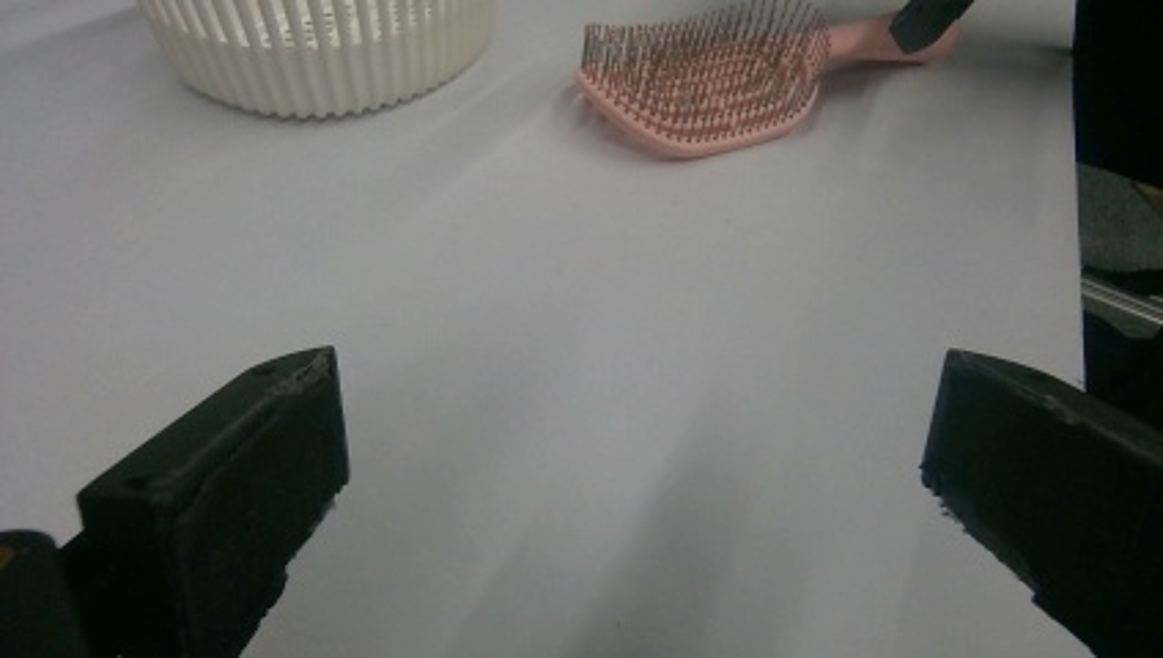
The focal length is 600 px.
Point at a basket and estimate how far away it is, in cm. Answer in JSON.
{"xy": [322, 53], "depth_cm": 21.7}
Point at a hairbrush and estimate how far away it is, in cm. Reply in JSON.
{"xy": [706, 75], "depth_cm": 27.6}
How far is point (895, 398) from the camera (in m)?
0.187
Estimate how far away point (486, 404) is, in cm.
17.1
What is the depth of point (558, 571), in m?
0.144
